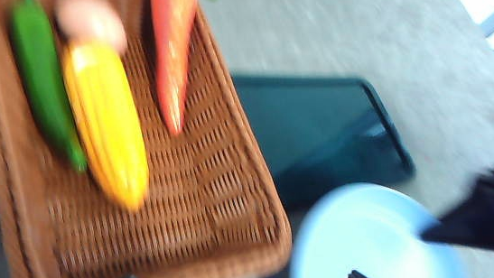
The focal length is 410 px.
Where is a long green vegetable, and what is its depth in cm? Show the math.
Pixel: (43, 72)
Edge pixels: (24, 86), (61, 76)
Size in the image = √((61 - 24)² + (86 - 76)²) = 38 px
True size ≈ 2.8 cm
Distance from the camera = focal length × true size / size in the image = 410 × 2.8 / 38 = 30.2 cm
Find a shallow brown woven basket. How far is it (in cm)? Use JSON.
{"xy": [219, 230], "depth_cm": 35.7}
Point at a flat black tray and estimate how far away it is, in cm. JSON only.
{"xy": [327, 130], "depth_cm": 51.1}
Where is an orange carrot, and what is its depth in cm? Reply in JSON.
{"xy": [172, 41], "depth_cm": 37.0}
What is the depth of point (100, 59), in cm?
32.0
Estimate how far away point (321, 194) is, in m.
0.45
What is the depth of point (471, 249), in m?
0.55
